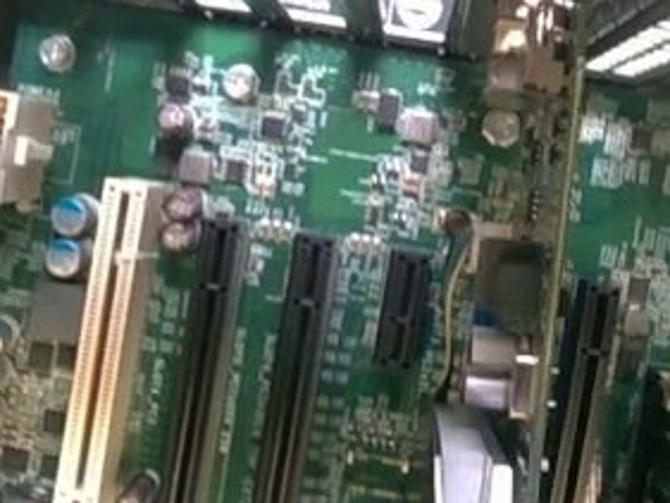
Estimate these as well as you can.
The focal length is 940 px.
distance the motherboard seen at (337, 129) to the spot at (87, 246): 6.1 cm
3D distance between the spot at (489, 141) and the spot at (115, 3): 8.9 cm
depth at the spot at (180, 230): 20.2 cm
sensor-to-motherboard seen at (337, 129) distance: 20.8 cm
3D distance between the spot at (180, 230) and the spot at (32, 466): 6.5 cm
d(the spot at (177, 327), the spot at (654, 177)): 11.1 cm
